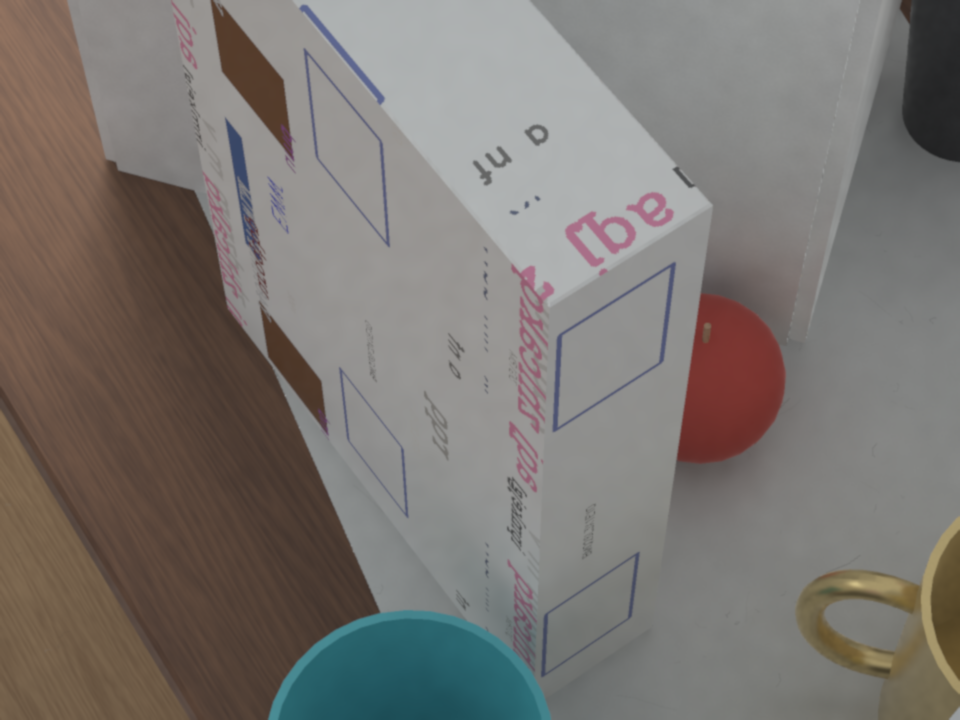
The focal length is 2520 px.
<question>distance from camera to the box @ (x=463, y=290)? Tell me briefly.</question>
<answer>I'd estimate 696 millimetres.</answer>
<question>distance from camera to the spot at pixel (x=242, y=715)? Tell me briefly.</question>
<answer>I'd estimate 890 millimetres.</answer>
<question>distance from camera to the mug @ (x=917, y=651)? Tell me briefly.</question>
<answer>I'd estimate 809 millimetres.</answer>
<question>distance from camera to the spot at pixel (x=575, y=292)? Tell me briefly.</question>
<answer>I'd estimate 643 millimetres.</answer>
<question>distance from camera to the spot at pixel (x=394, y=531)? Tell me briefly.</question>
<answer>I'd estimate 924 millimetres.</answer>
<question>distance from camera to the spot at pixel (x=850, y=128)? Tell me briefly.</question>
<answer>I'd estimate 833 millimetres.</answer>
